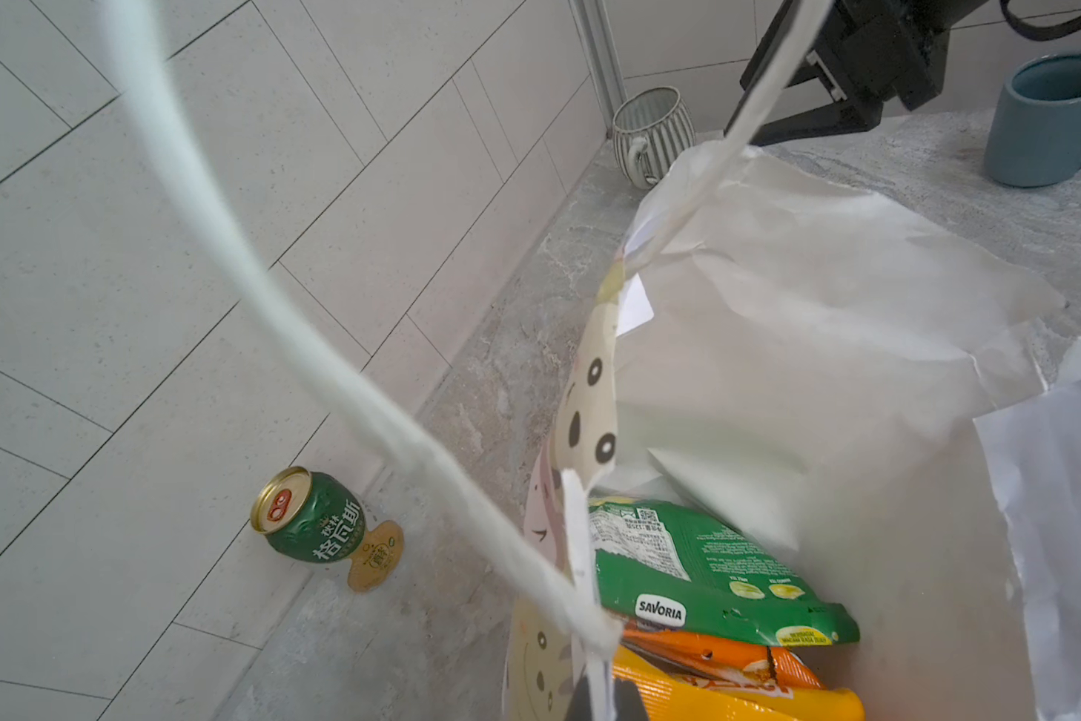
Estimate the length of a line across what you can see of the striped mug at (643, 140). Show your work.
Actual size ≈ 9.7 cm
Opposite edges: (616, 152), (690, 121)
Size in pixels = √((690 − 616)² + (152 − 121)²) = 80 px
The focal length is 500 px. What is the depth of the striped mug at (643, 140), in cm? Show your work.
Depth = focal length × actual size ÷ size in pixels = 500 × 9.7 ÷ 80 = 60.6 cm
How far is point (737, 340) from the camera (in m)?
0.220
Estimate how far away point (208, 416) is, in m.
0.416
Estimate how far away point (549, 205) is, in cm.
71.0
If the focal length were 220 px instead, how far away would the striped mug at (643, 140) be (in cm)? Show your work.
Depth = focal length × actual size ÷ size in pixels = 220 × 9.7 ÷ 80 = 26.7 cm
